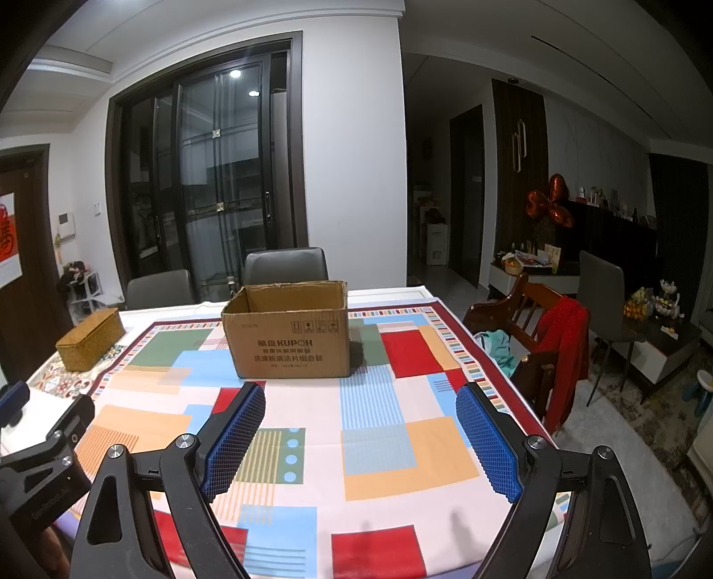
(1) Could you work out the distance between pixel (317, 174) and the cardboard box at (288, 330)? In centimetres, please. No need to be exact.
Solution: 126 cm
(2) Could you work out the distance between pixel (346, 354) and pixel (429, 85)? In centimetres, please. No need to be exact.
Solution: 362 cm
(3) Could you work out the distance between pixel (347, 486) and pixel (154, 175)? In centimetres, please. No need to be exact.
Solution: 218 cm
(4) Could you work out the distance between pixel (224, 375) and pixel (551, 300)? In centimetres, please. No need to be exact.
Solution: 93 cm
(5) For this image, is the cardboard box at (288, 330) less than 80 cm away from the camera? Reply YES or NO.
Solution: YES
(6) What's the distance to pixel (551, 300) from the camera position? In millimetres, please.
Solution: 719 mm
